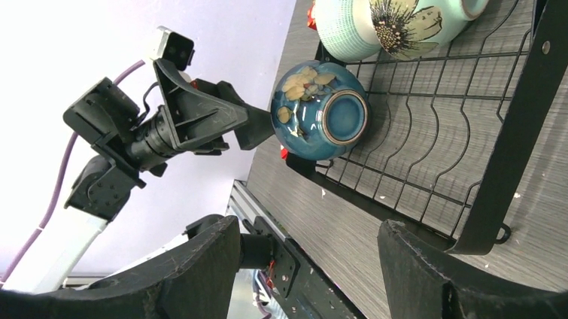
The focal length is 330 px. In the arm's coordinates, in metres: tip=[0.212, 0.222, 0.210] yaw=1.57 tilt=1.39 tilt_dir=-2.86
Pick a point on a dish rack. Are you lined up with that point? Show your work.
Dish rack: at (430, 171)
Where the gripper would land if it went straight down: (521, 257)
Gap right in the image ≈ -0.067 m
Gap up in the image ≈ 0.096 m
Image right, in the arm's axes = (cos(yaw), sin(yaw)) = (cos(1.57), sin(1.57)) = (0.001, 1.000)
Image up, in the arm's axes = (-sin(yaw), cos(yaw)) = (-1.000, 0.001)
Move = gap right × image right + gap up × image up = -0.067 × (0.001, 1.000) + 0.096 × (-1.000, 0.001) = (-0.096, -0.067) m
New position = tip + move = (0.212, 0.222) + (-0.096, -0.067) = (0.116, 0.155) m
Distance to move = √((-0.096)² + (-0.067)²) = 0.117 m
Lined up (within 0.02 m)? 0.117 ≥ 0.02, so no
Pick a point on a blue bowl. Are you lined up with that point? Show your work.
Blue bowl: at (320, 109)
Where the gripper would land if it went straight down: (521, 257)
Gap right in the image ≈ -0.116 m
Gap up in the image ≈ 0.160 m
Image right, in the arm's axes = (cos(yaw), sin(yaw)) = (cos(1.57), sin(1.57)) = (0.001, 1.000)
Image up, in the arm's axes = (-sin(yaw), cos(yaw)) = (-1.000, 0.001)
Move = gap right × image right + gap up × image up = -0.116 × (0.001, 1.000) + 0.160 × (-1.000, 0.001) = (-0.160, -0.116) m
New position = tip + move = (0.212, 0.222) + (-0.160, -0.116) = (0.052, 0.106) m
Distance to move = √((-0.160)² + (-0.116)²) = 0.198 m
Lined up (within 0.02 m)? 0.198 ≥ 0.02, so no
